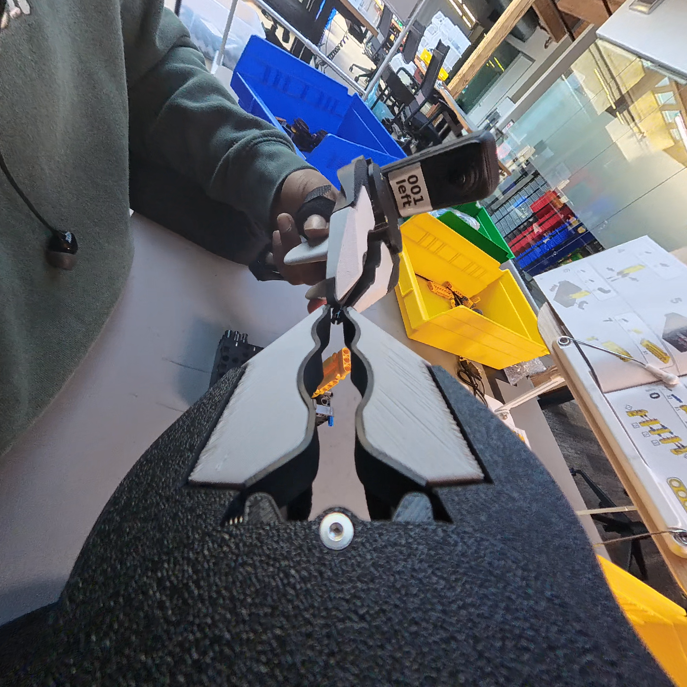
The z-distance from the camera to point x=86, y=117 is 18 centimetres.
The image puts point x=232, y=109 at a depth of 28 centimetres.
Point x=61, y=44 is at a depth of 15 centimetres.
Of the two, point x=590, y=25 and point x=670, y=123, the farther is point x=590, y=25.
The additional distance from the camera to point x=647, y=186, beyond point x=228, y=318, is 336 centimetres.
